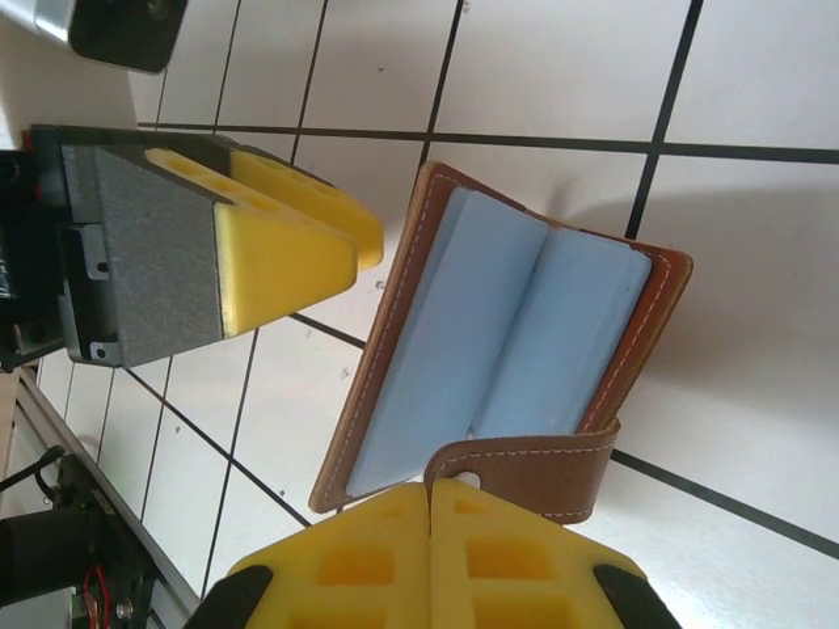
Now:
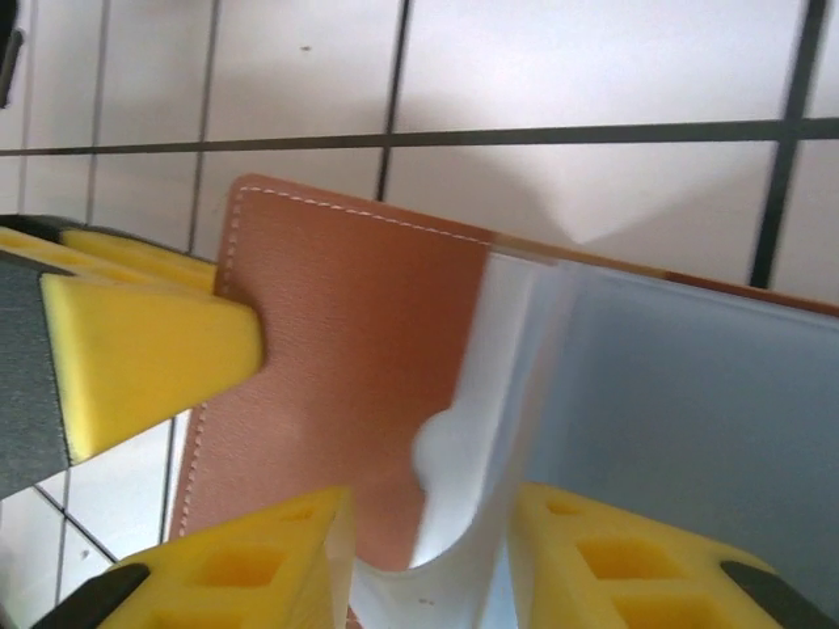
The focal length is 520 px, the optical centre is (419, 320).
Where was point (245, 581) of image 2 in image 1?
on the gripper
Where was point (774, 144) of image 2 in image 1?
[646, 156]
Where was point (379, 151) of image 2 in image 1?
[422, 144]
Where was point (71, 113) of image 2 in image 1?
[200, 98]
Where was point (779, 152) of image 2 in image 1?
[647, 161]
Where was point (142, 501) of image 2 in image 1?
[227, 388]
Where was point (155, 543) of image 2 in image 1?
[234, 418]
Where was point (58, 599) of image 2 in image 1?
[153, 465]
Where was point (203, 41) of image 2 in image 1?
[308, 55]
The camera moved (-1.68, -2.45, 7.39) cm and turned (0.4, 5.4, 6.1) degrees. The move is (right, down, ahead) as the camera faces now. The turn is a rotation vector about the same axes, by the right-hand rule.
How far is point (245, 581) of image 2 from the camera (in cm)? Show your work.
Match in image 1: it moves with the camera, so can't triangulate
Depth by eye ~ 7.2 cm
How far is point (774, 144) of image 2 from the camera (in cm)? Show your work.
Match in image 1: (646, 156)
Lens distortion: small
With the camera's turn undone = (646, 156) rotated by (-0.4, -5.4, -6.1) degrees = (572, 146)
Shift in x = 572 - 774 = -202 px
Pixels from centre = 572 - 419 = 153 px
Depth = (focal length * move right - pixels from centre * move ahead) / shift = (520 * (-1.68) - 153 * 7.39) / (-202) = (-873.6 - 1130.67) / (-202) = -2004.27 / (-202) = 9.9 cm
